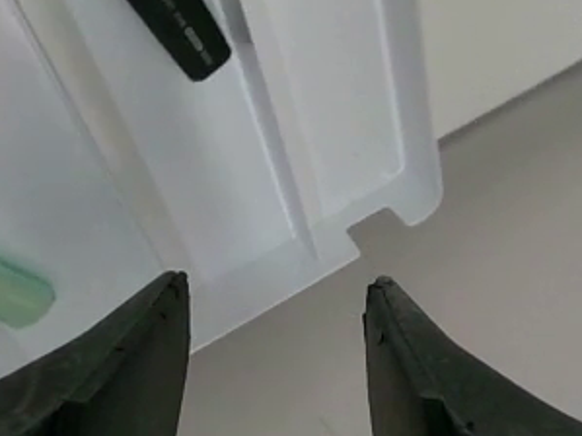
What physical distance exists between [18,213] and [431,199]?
0.225 meters

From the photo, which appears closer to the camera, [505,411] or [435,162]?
[505,411]

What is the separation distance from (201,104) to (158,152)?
0.032 m

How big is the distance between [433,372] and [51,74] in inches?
10.39

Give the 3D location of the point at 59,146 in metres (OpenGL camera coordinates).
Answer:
(-0.104, 0.032, -0.344)

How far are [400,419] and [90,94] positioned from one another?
273mm

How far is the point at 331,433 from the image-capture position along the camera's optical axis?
1.386ft

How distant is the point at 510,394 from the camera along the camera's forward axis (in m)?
0.089

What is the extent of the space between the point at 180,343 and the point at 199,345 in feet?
0.938

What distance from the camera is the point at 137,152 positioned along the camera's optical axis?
1.198 feet

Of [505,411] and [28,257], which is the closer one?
[505,411]

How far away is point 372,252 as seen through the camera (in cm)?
50.2

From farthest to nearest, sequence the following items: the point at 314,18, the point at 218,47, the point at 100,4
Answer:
the point at 314,18, the point at 218,47, the point at 100,4

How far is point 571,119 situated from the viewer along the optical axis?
0.542 metres

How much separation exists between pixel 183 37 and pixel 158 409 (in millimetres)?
229

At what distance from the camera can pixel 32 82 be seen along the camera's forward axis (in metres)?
0.318

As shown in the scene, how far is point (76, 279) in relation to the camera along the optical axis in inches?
15.63

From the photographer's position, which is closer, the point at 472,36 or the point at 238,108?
the point at 238,108

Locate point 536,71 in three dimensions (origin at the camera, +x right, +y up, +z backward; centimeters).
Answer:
(15.3, 9.2, -47.1)

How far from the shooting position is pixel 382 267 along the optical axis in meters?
0.492

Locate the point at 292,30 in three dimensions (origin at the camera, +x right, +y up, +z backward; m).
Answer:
(0.001, 0.090, -0.364)

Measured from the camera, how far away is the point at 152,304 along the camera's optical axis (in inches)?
4.86

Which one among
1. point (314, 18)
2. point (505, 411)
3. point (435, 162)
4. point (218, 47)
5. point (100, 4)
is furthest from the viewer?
point (435, 162)
